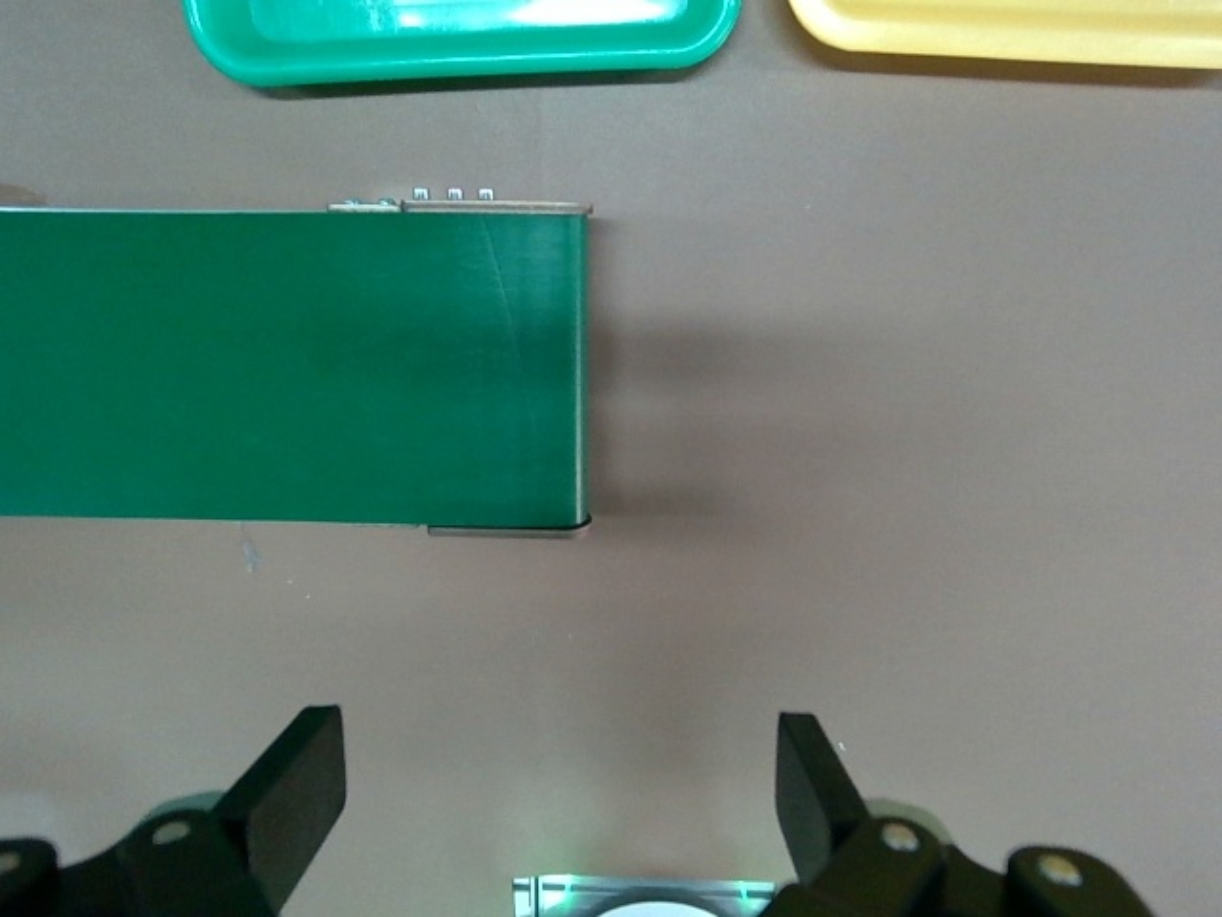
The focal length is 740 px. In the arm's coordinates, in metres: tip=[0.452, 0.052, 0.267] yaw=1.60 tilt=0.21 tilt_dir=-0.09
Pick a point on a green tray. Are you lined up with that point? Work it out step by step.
Green tray: pixel (270, 42)
Where the gripper would land: (603, 412)
Gap right in the image ~ -0.158 m
Gap up in the image ~ 0.190 m
Image right, in the arm's axes = (cos(yaw), sin(yaw)) = (cos(1.60), sin(1.60)) = (-0.029, 1.000)
Image up, in the arm's axes = (-sin(yaw), cos(yaw)) = (-1.000, -0.029)
Move = gap right * image right + gap up * image up = -0.158 * (-0.029, 1.000) + 0.190 * (-1.000, -0.029) = (-0.185, -0.164) m
New position = tip + move = (0.452, 0.052) + (-0.185, -0.164) = (0.267, -0.112) m
Distance to move = sqrt((-0.185)**2 + (-0.164)**2) = 0.247 m
Lined up (within 0.02 m)? 0.247 >= 0.02, so no
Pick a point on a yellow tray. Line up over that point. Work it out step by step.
Yellow tray: pixel (1152, 33)
Where the gripper would land: (603, 412)
Gap right in the image ~ 0.254 m
Gap up in the image ~ 0.183 m
Image right, in the arm's axes = (cos(yaw), sin(yaw)) = (cos(1.60), sin(1.60)) = (-0.029, 1.000)
Image up, in the arm's axes = (-sin(yaw), cos(yaw)) = (-1.000, -0.029)
Move = gap right * image right + gap up * image up = 0.254 * (-0.029, 1.000) + 0.183 * (-1.000, -0.029) = (-0.190, 0.249) m
New position = tip + move = (0.452, 0.052) + (-0.190, 0.249) = (0.262, 0.301) m
Distance to move = sqrt((-0.190)**2 + 0.249**2) = 0.313 m
Lined up before moving (within 0.02 m)? 0.313 >= 0.02, so no
